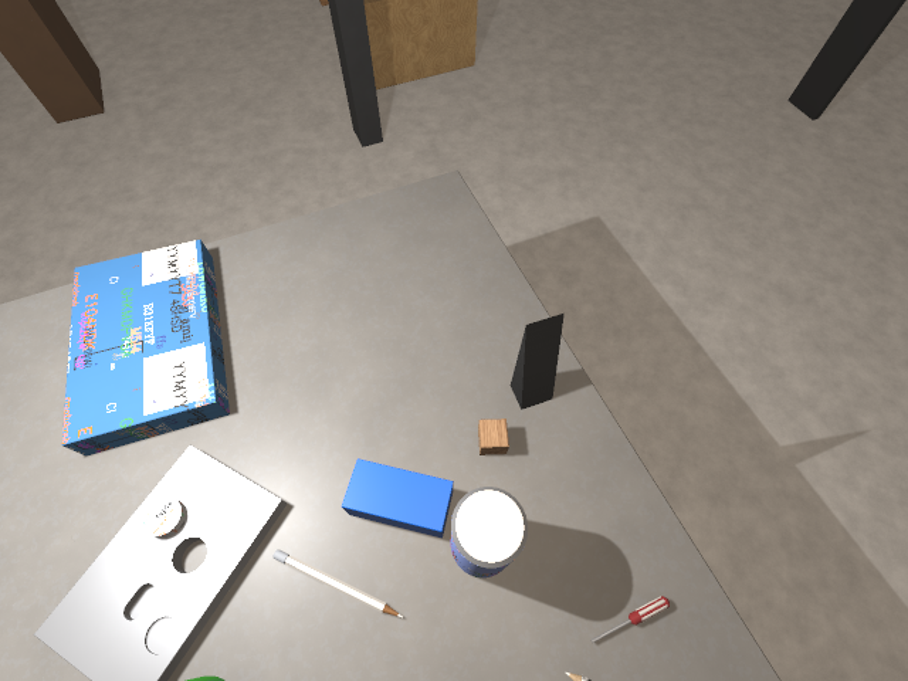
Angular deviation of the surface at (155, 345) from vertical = 90 degrees
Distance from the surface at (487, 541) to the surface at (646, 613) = 8 inches
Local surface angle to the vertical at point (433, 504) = 90 degrees
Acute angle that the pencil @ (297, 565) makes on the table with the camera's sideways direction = 23 degrees
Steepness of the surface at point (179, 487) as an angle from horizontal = 0 degrees
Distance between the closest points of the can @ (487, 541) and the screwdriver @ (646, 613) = 4 inches
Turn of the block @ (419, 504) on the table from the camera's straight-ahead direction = 78 degrees
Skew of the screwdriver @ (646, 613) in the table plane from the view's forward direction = 66 degrees
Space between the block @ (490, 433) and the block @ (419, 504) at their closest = 2 inches
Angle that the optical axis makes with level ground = 60 degrees
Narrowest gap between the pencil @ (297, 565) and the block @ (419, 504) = 2 inches
